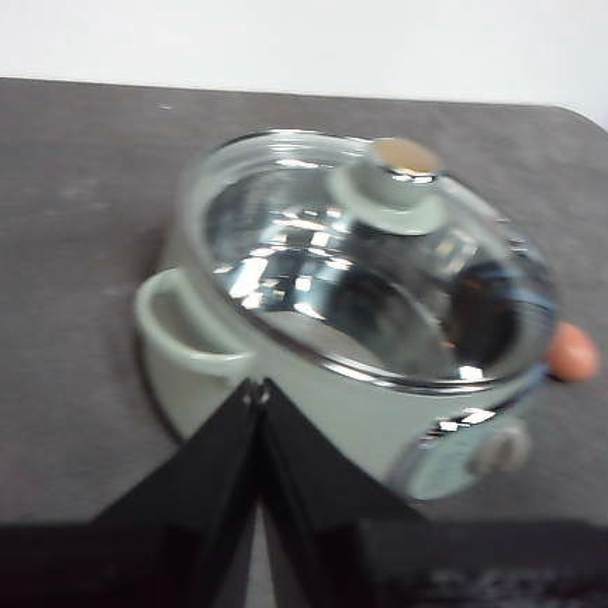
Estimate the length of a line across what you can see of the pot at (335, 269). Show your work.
Actual size ≈ 22.2 cm
Edge pixels: (164, 253), (543, 355)
Apparent size = √((543 - 164)² + (355 - 253)²) = 392 px
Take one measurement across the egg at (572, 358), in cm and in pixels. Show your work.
Actual size ≈ 4.5 cm
Edge pixels: (565, 380), (583, 331)
Apparent size = √((583 - 565)² + (380 - 331)²) = 52 px
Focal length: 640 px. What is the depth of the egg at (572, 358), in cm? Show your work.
Depth = focal length · actual size / apparent size = 640 · 4.5 / 52 = 55.4 cm
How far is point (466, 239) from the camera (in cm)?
45.5
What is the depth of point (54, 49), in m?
0.731
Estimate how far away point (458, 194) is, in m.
0.468
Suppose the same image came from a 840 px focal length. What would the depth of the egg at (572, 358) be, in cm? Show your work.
Depth = focal length · actual size / apparent size = 840 · 4.5 / 52 = 72.7 cm
